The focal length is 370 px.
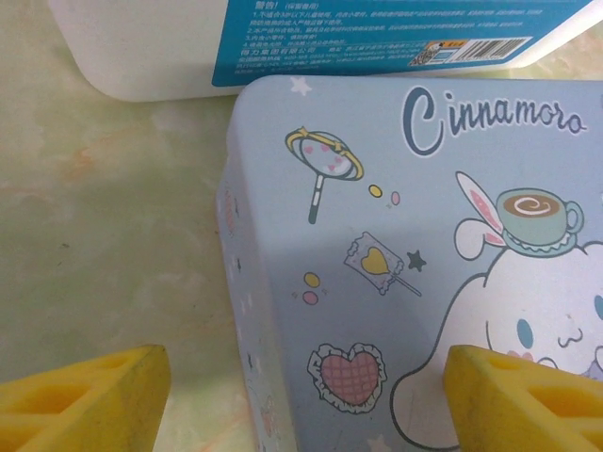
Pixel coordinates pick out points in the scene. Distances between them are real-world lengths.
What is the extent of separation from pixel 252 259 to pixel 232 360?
0.074m

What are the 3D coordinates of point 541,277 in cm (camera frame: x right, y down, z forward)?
(7.3, 1.6, 11.2)

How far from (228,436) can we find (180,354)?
0.036 m

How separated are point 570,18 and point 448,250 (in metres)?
0.175

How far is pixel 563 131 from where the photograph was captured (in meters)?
0.132

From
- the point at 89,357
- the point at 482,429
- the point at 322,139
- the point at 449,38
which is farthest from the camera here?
the point at 449,38

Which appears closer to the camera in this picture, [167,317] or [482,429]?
[482,429]

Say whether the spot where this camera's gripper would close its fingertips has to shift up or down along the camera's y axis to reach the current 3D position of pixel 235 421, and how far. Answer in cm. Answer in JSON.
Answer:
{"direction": "down", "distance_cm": 4.6}

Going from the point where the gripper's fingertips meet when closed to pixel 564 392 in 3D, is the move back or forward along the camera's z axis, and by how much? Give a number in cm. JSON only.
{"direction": "back", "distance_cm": 2.5}

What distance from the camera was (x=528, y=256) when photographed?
11.2 cm

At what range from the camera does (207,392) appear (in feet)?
0.467

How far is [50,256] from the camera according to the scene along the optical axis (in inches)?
5.38

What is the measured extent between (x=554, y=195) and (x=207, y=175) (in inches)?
5.25

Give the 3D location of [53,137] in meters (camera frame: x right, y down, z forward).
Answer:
(-0.100, -0.035, 0.147)

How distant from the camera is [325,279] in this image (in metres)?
0.087

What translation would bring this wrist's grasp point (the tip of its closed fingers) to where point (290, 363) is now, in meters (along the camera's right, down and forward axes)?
(-0.003, 0.000, -0.015)

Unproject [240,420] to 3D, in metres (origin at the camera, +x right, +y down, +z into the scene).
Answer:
(-0.024, 0.076, 0.144)

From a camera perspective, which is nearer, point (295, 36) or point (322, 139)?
point (322, 139)

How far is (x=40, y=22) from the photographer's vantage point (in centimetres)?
15.7

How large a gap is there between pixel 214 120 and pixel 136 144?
3.6 cm

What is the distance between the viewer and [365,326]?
0.087 m

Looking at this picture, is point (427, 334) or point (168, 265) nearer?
point (427, 334)

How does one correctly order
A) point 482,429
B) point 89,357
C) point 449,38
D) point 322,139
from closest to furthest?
point 482,429 → point 322,139 → point 89,357 → point 449,38

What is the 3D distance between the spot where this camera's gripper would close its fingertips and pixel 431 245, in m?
0.042

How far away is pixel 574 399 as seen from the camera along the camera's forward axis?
0.227 feet

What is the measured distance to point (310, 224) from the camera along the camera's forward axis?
0.089 metres

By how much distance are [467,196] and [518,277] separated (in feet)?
0.093
